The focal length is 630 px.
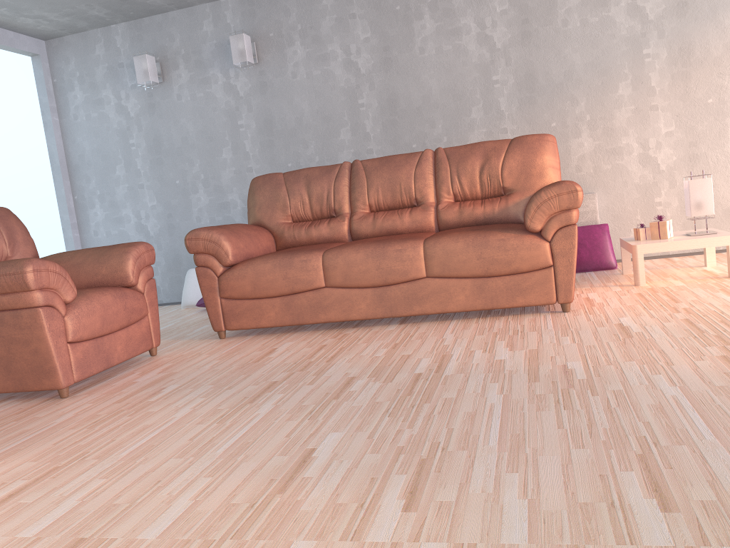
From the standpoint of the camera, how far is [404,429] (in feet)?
6.07

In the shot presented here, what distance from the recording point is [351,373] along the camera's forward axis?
255cm

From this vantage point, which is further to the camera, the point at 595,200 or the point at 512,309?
the point at 595,200

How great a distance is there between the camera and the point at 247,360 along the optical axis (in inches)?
119

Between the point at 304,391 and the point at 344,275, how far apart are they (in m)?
1.11

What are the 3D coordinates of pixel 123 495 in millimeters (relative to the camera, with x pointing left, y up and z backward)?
(627, -575, -1644)

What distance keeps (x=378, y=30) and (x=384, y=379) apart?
11.1 ft

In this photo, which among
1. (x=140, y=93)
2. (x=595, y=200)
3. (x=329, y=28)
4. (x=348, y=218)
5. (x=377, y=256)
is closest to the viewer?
(x=377, y=256)

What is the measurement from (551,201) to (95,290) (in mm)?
2250

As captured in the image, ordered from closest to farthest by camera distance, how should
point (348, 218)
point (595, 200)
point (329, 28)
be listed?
1. point (348, 218)
2. point (595, 200)
3. point (329, 28)

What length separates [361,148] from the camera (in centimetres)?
506

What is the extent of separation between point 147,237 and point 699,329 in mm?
4559

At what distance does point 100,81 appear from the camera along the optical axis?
556cm

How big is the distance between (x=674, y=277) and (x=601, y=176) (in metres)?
1.17

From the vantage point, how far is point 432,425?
1855 mm

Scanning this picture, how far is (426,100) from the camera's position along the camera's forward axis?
16.0 feet

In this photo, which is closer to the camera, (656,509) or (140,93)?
(656,509)

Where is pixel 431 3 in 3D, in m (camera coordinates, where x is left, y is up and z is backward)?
(-0.50, 2.05, -4.78)

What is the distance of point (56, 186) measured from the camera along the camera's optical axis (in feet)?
18.7

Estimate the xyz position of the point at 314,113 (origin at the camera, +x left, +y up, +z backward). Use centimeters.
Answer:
(41, 130, -512)

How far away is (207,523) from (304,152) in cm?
407

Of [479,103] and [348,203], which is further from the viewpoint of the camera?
[479,103]

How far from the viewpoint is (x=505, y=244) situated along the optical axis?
10.4 feet
